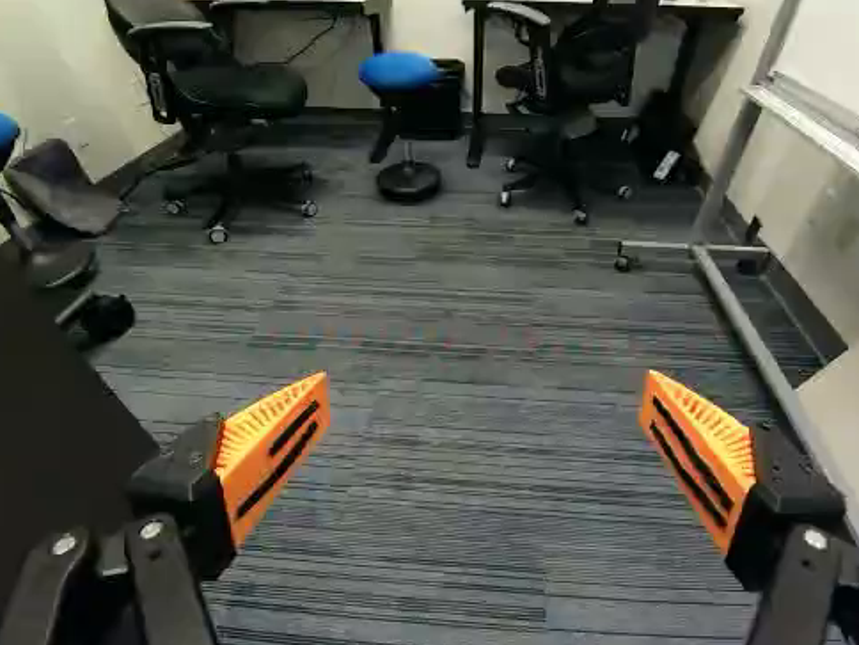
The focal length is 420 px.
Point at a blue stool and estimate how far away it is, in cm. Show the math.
Location: (396, 75)
Edge pixels: (401, 52), (401, 201)
Apparent size = 201 − 52 = 149 px
Physical size ≈ 61.5 cm
Distance = focal length × physical size / apparent size = 420 × 61.5 / 149 = 173.4 cm
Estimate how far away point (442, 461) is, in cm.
105.8
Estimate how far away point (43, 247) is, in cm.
149.8
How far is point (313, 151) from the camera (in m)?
2.440
